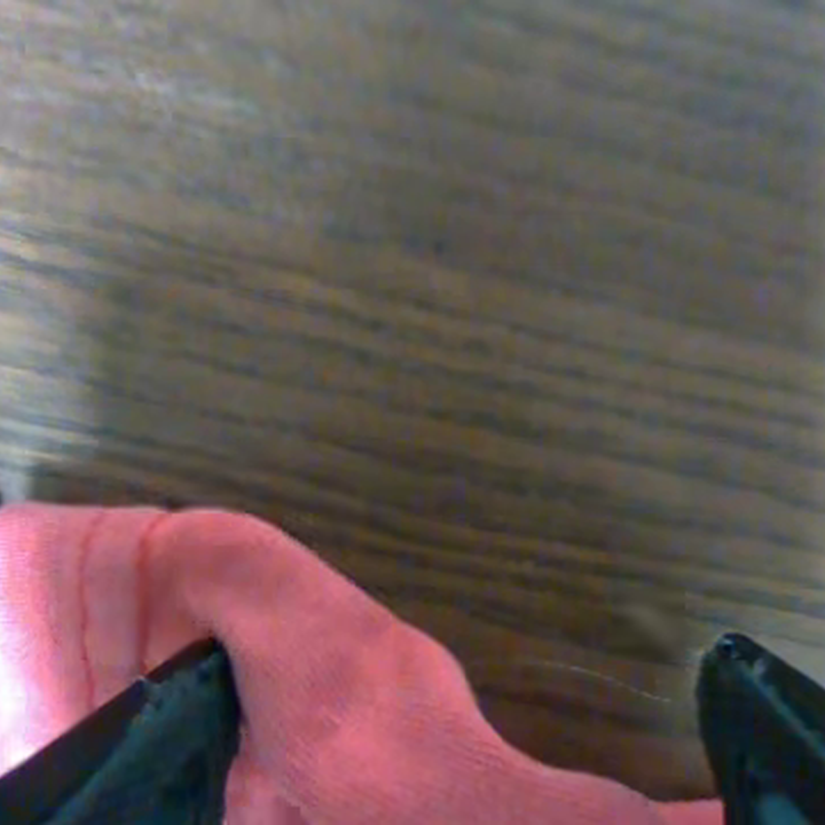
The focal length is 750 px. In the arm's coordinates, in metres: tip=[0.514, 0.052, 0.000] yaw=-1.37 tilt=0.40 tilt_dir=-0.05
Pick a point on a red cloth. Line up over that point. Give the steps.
Red cloth: at (106, 585)
Spot straight below the gripper: (464, 677)
Offset right in the picture ≈ -0.043 m
Offset up in the picture ≈ 0.013 m
Picture right, in the arm's axes = (cos(yaw), sin(yaw)) = (cos(-1.37), sin(-1.37)) = (0.199, -0.980)
Picture up, in the arm's axes = (-sin(yaw), cos(yaw)) = (0.980, 0.199)
Move = offset right × picture right + offset up × picture up = -0.043 × (0.199, -0.980) + 0.013 × (0.980, 0.199) = (0.004, 0.045) m
Goal = tip + move = (0.514, 0.052) + (0.004, 0.045) = (0.518, 0.097) m
Length of the move = √(0.004² + 0.045²) = 0.045 m
Lined up to begin with (within 0.02 m)? 0.045 ≥ 0.02, so no
